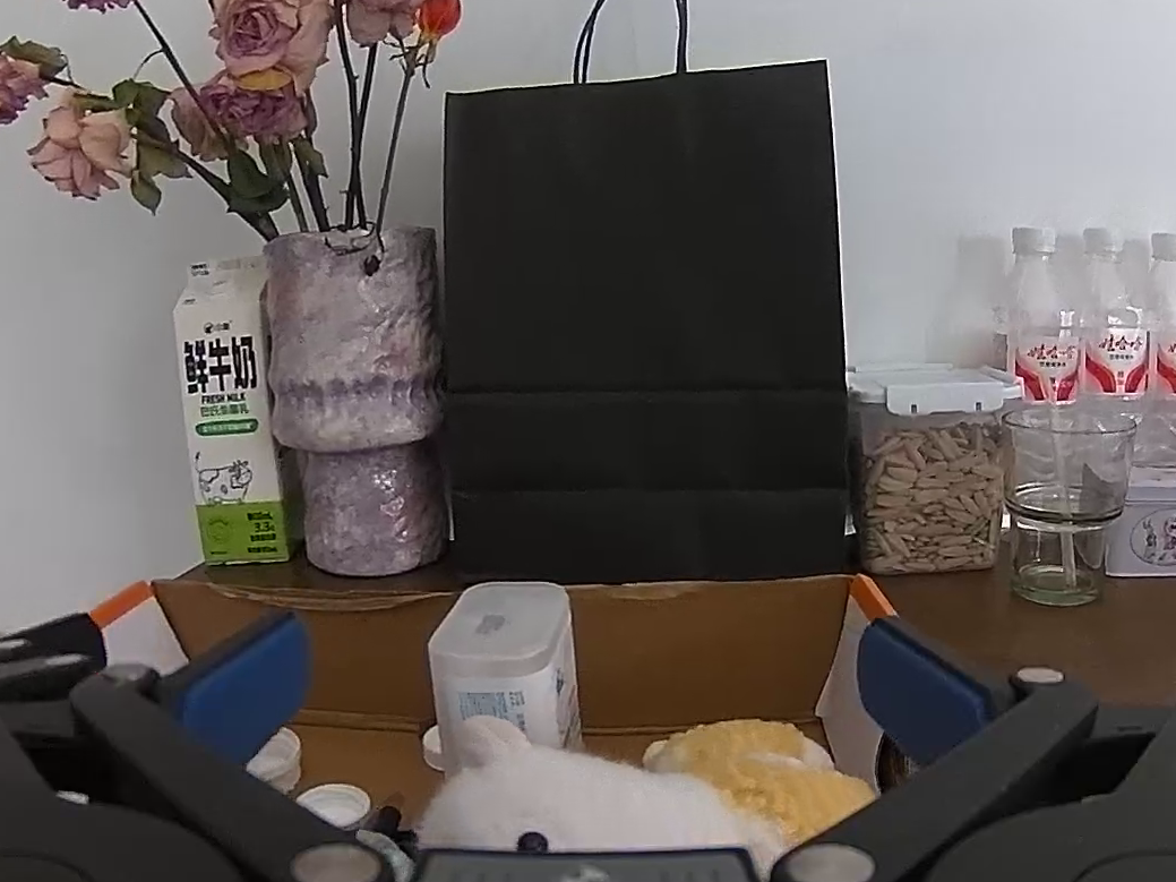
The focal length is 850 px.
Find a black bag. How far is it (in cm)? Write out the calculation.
Position in the image: (643, 330)
Endpoints: (446, 267), (838, 267)
Size in pixels = 838 - 446 = 392 px
Physical size ≈ 24.7 cm
Depth = focal length × physical size / size in pixels = 850 × 24.7 / 392 = 53.6 cm
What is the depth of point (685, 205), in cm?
50.9
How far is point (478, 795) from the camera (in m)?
0.182
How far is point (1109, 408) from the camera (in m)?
0.524
